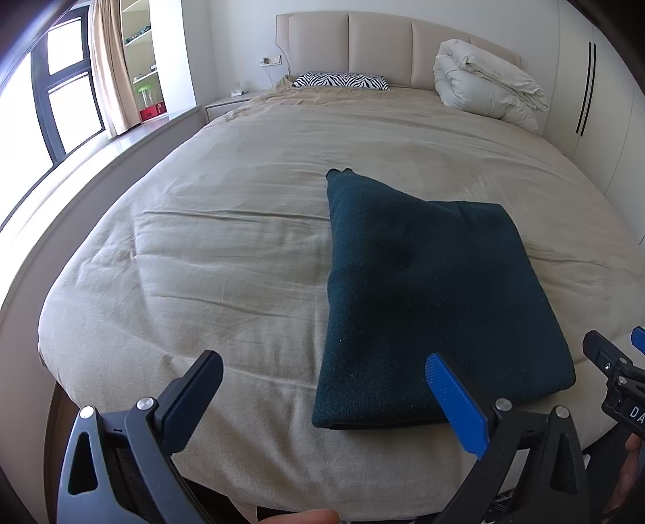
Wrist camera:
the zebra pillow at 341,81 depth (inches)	46
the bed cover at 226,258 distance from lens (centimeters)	27
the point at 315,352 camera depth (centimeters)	19
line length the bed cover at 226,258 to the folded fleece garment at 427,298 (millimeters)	214
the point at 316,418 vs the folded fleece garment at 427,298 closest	point at 316,418
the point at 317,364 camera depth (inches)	7
